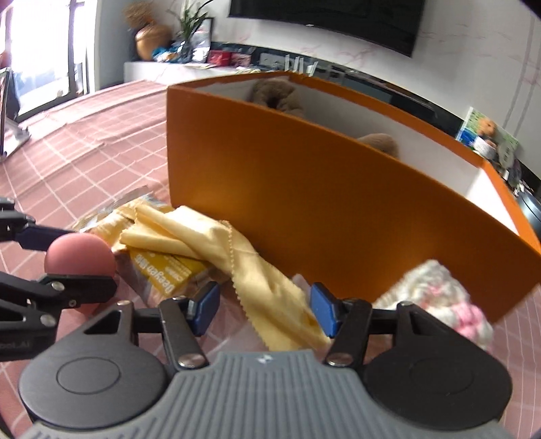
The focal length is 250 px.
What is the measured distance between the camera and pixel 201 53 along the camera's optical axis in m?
1.578

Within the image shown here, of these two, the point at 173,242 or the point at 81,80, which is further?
the point at 81,80

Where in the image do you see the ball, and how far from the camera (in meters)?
[79,253], 0.115 meters

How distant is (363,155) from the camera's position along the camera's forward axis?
0.117 m

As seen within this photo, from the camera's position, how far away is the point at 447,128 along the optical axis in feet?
3.789

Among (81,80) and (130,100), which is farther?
(81,80)

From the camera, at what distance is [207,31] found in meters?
1.466

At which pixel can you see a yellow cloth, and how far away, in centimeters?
(236, 257), 16.2 centimeters

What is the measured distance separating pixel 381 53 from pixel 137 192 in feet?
5.016

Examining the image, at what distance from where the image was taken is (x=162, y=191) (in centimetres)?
24.4

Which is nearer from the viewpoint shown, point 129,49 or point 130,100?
point 130,100

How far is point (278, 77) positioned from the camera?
27.8cm

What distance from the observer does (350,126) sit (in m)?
0.299

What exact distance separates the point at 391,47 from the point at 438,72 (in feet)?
1.027

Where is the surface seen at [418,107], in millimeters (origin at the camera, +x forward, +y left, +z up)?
(1189, -890, 710)

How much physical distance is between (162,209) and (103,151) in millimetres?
198

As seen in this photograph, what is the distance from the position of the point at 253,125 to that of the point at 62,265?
0.447 feet

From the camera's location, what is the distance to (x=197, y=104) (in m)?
0.148

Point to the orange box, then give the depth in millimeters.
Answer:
(321,189), 140 millimeters

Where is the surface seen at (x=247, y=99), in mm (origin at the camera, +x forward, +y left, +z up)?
(250, 22, 139)
